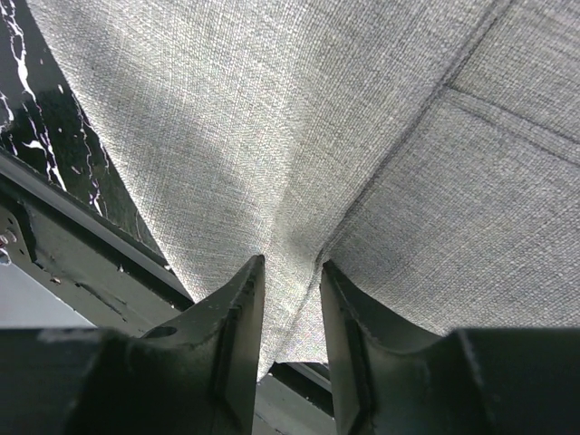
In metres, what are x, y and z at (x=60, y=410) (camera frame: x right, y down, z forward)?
(-0.020, 0.016, 0.030)

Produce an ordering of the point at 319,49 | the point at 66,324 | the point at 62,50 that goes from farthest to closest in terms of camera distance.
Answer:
1. the point at 66,324
2. the point at 62,50
3. the point at 319,49

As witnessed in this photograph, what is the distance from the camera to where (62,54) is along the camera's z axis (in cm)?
12.9

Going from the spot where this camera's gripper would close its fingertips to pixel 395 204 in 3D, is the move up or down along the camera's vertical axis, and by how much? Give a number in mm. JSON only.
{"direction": "up", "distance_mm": 25}

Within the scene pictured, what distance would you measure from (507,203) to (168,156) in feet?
0.40

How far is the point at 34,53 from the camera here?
0.604 ft

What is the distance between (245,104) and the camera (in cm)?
12.6

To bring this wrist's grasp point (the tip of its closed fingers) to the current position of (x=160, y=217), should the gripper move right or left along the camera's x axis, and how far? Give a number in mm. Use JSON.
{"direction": "left", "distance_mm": 55}

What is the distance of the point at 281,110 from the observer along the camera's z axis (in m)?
0.12

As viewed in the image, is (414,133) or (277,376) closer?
(414,133)

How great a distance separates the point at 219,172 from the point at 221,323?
7.9 centimetres

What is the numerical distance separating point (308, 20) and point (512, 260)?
97 mm

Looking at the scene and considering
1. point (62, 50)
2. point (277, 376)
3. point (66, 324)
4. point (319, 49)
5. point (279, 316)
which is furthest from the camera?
point (66, 324)

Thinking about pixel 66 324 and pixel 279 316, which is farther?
pixel 66 324

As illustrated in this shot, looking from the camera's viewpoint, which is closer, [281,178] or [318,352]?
[281,178]

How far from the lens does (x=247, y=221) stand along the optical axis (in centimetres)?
15.5

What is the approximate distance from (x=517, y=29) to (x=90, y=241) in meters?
0.29

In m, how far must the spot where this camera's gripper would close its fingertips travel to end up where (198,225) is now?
0.04

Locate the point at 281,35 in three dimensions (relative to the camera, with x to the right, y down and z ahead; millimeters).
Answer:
(-4, -56, 107)

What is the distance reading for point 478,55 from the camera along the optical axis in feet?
0.30

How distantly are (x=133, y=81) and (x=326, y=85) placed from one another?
2.98 inches

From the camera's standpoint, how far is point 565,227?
0.10m

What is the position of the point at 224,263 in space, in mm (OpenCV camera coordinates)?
(-32, 19, 162)

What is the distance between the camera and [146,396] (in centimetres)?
4.2

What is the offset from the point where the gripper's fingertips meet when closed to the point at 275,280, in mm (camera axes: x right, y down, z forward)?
(-7, 8, 13)

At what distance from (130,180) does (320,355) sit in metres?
0.12

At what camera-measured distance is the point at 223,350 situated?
0.07 m
